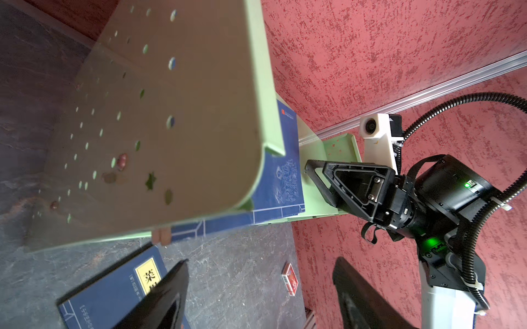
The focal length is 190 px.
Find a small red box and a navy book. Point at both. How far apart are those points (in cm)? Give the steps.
Small red box: at (288, 274), depth ≈ 70.3 cm
Navy book: at (108, 296), depth ≈ 27.3 cm
Offset across the image ≈ 38.9 cm
Depth offset = 70.3 − 27.3 = 43.0 cm
Total distance = √(offset across the image² + depth offset²) = √(38.9² + 43.0²) = 58.0 cm
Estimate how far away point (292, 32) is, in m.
0.404
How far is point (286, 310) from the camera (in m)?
0.662
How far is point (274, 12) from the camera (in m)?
0.360
